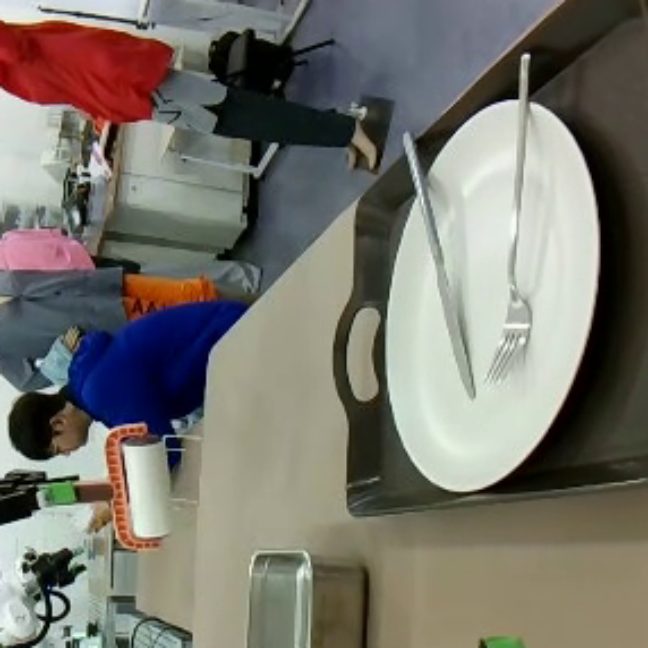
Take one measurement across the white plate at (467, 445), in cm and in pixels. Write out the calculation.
Actual span ~ 21.1 cm
Opposite edges: (460, 490), (514, 168)
Span in pixels = sqrt((514 - 460)**2 + (490 - 168)**2) = 326 px
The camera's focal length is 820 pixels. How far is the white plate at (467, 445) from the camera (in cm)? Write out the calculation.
Distance from the camera = focal length * actual span / span in pixels = 820 * 21.1 / 326 = 53.1 cm
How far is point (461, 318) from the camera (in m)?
0.560
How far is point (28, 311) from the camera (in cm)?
330.6
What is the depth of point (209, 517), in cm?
126.8
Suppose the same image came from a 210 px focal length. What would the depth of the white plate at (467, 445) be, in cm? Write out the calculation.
Distance from the camera = focal length * actual span / span in pixels = 210 * 21.1 / 326 = 13.6 cm
